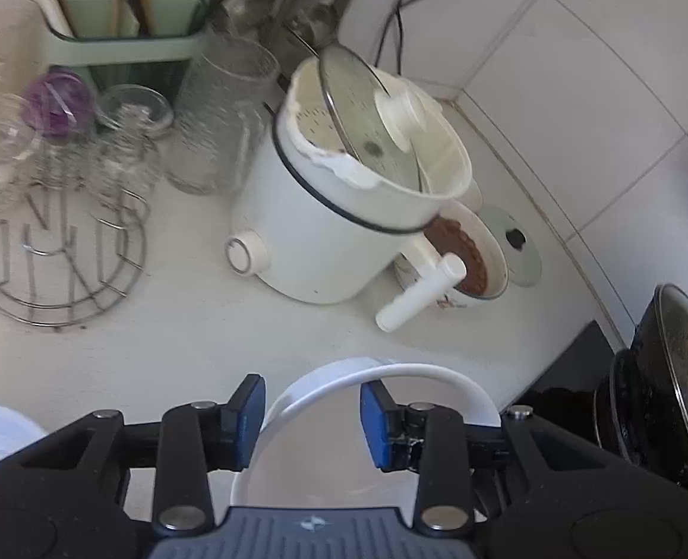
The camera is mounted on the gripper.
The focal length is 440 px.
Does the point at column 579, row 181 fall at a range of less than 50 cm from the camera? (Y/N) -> N
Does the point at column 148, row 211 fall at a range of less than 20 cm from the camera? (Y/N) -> N
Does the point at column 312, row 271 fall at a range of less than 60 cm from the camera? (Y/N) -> Y
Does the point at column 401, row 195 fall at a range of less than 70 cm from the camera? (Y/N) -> Y
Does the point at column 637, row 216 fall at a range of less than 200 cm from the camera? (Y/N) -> Y
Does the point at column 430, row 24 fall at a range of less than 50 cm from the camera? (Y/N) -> N
